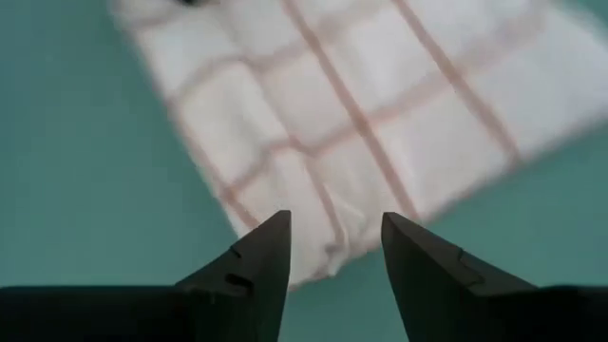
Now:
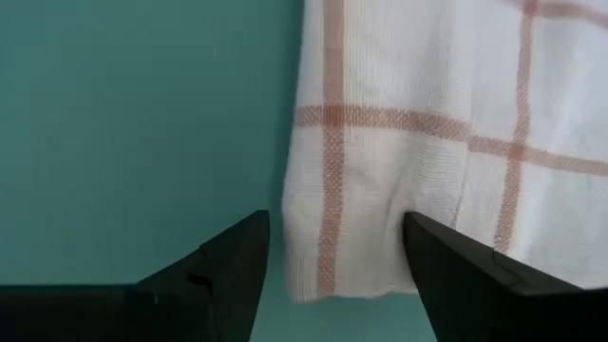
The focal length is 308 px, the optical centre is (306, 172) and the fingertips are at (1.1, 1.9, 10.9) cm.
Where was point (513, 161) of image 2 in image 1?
[366, 134]
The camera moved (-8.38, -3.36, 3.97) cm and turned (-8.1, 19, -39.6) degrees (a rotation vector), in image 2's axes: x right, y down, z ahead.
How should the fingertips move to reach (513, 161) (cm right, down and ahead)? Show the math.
Same point in image 1: (366, 134)
Lens distortion: small
With the camera's turn undone = (366, 134) rotated by (8.1, -19, 39.6) degrees = (296, 106)
Parallax in x = 296 − 513 = -217 px
Pixels from centre = 296 − 306 = -10 px
Depth = (focal length × move right − pixels from centre × move ahead) ÷ parallax = (308 × (-8.38) − (-10) × 3.97) ÷ (-217) = (-2581.04 − (-39.7)) ÷ (-217) = -2541.34 ÷ (-217) = 11.7 cm
Right of the camera = (x − centre x) × depth ÷ focal length = (513 − 306) × 11.7 ÷ 308 = 7.9 cm
Down from the camera = (y − centre y) × depth ÷ focal length = (161 − 172) × 11.7 ÷ 308 = -0.4 cm
Offset = (right, down, depth) − fingertips = (7.9, -0.4, 11.7) − (1.1, 1.9, 10.9) = (6.8, -2.3, 0.8) cm
Between the fingers? no
